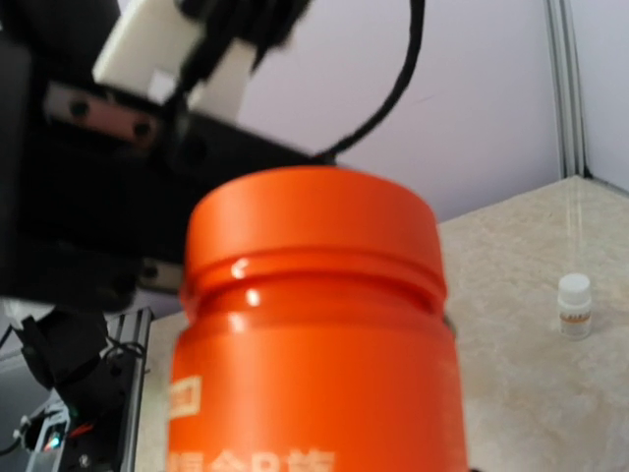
<question>how about the spot at (548, 103), is it farther than 1600 mm from the camera</question>
<answer>no</answer>
<question>1800 mm: is the spot at (551, 108) farther than that from the camera?</question>
<answer>no</answer>
<question>What distance separates the spot at (313, 331) from the camera, in mm? Digits only.</question>
<answer>65</answer>
<question>Kindly provide the distance between the spot at (26, 252) and the spot at (548, 103). Measure in mm. Digits only.</question>
<answer>833</answer>
